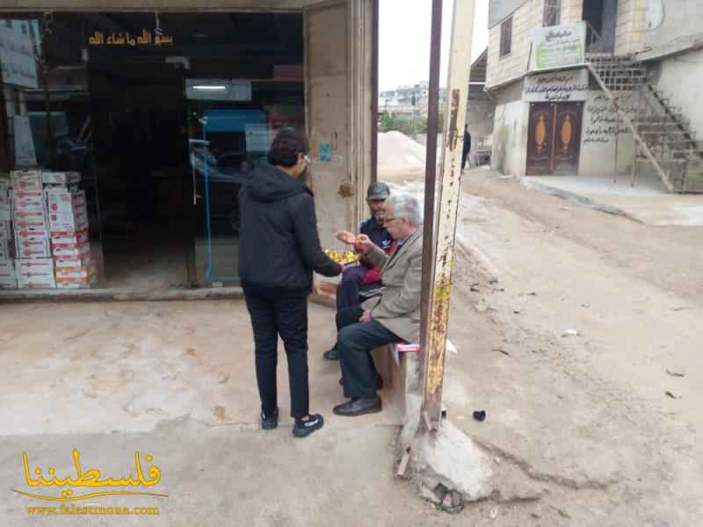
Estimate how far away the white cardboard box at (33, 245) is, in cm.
534.4
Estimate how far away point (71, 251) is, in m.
5.379
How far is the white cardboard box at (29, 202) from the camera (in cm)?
525.8
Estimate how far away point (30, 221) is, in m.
5.277
